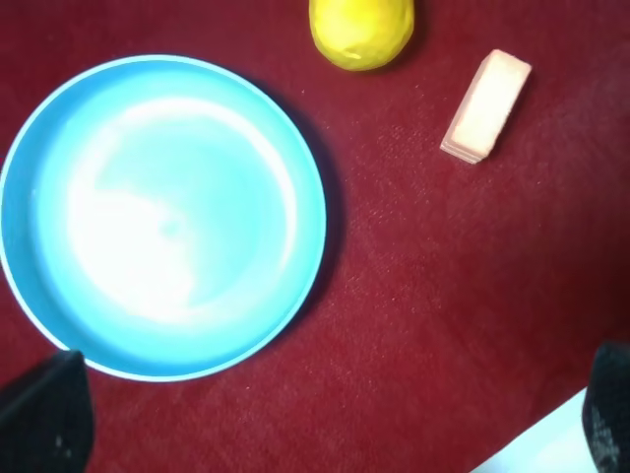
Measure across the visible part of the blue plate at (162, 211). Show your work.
Actual size ≈ 20.8 cm
Edge pixels: (163, 55), (163, 381)
Size in pixels = 381 - 55 = 326 px
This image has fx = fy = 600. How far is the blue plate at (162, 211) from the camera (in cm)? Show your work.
Distance from the camera = focal length × actual size / size in pixels = 600 × 20.8 / 326 = 38.3 cm
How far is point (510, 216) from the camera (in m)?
0.41
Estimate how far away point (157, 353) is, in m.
0.41
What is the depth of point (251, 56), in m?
0.41
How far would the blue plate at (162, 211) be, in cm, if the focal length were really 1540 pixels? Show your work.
Distance from the camera = focal length × actual size / size in pixels = 1540 × 20.8 / 326 = 98.3 cm
